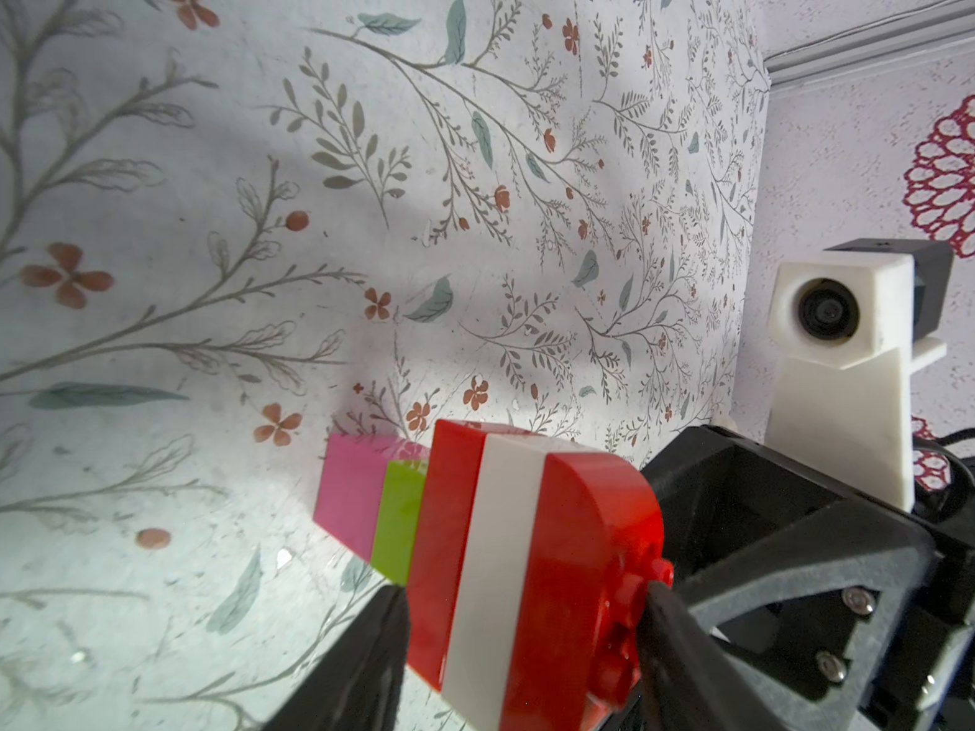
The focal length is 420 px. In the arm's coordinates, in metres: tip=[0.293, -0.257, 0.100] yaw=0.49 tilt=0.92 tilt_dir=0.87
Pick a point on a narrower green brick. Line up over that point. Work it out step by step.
Narrower green brick: pixel (400, 515)
Where the gripper would land: (335, 487)
Error right in the picture: about -0.005 m (as if seen from straight overhead; perspective puts the point's pixel right of the landing spot)
Error up in the picture: about 0.008 m (as if seen from straight overhead; perspective puts the point's pixel below the landing spot)
Picture right, in the arm's axes = (cos(yaw), sin(yaw)) = (cos(0.49), sin(0.49)) = (0.882, 0.471)
Picture up, in the arm's axes = (-sin(yaw), cos(yaw)) = (-0.471, 0.882)
Move = error right * picture right + error up * picture up = -0.005 * (0.882, 0.471) + 0.008 * (-0.471, 0.882) = (-0.008, 0.005) m
Goal = tip + move = (0.293, -0.257) + (-0.008, 0.005) = (0.285, -0.252) m
Distance to move = sqrt((-0.008)^2 + 0.005^2) = 0.009 m
Lined up before the move (within 0.02 m)? 0.009 < 0.02, so yes
